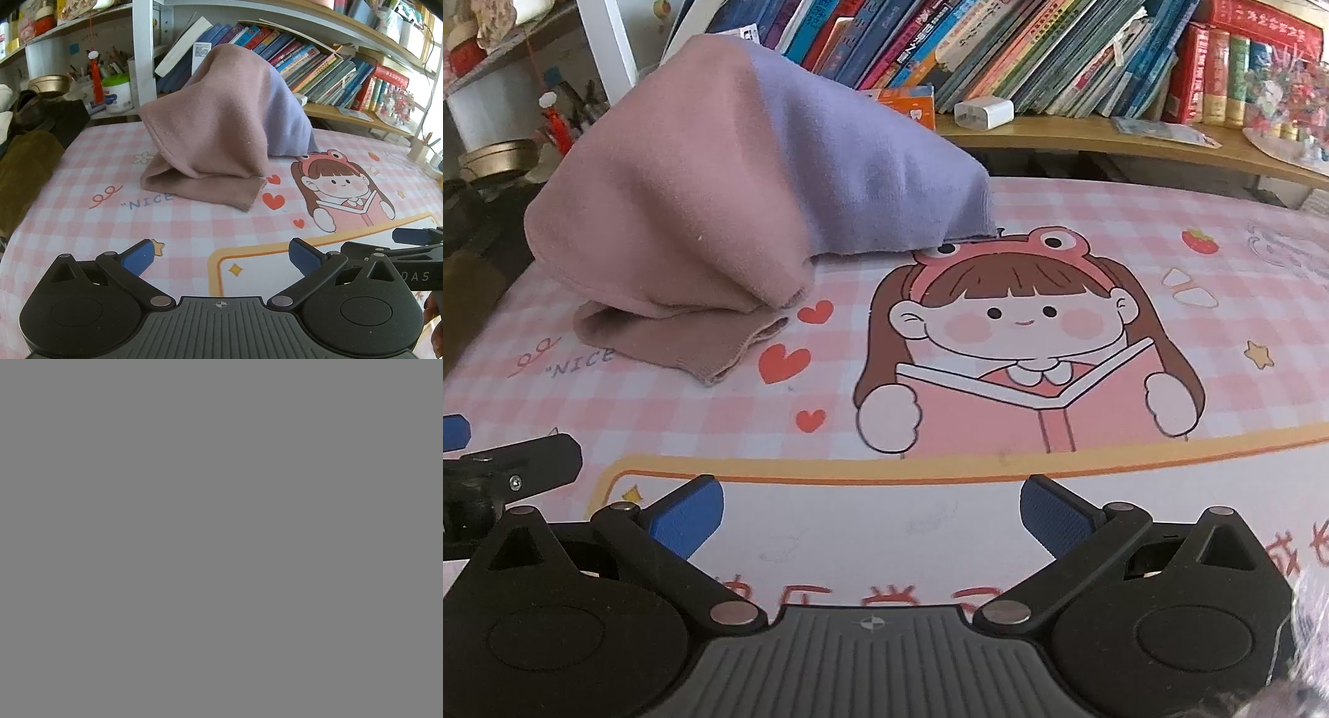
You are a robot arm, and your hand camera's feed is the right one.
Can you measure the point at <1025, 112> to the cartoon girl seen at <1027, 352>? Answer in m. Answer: roughly 0.35m
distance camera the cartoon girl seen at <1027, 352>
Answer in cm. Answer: roughly 26cm
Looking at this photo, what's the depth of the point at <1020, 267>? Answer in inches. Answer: roughly 13in
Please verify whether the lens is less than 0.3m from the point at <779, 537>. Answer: yep
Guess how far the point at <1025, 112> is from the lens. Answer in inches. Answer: roughly 18in
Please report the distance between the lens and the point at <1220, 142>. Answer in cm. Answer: roughly 40cm
